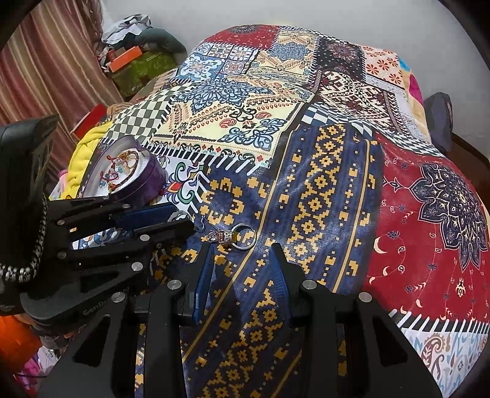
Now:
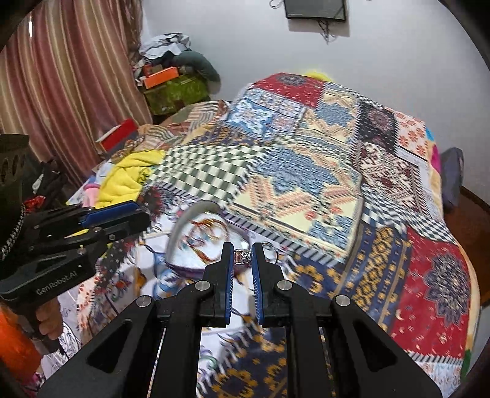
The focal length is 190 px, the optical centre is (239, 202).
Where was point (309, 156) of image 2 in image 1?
[246, 81]
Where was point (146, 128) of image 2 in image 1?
[113, 108]
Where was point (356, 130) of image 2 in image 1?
[313, 61]
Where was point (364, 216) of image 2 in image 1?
[306, 117]
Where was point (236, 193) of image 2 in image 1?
[158, 126]
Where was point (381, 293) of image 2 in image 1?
[341, 211]
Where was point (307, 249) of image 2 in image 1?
[218, 158]
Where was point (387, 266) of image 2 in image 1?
[344, 170]
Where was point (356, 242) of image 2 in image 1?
[287, 142]
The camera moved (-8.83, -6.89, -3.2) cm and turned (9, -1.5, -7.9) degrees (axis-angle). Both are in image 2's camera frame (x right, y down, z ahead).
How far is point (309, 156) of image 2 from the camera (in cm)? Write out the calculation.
In image 1: (246, 81)
Lens distortion: too large to triangulate
Estimated depth ≈ 34.0 cm
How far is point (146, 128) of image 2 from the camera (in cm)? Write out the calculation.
In image 1: (113, 108)
Lens distortion: too large to triangulate
Estimated depth ≈ 90.8 cm
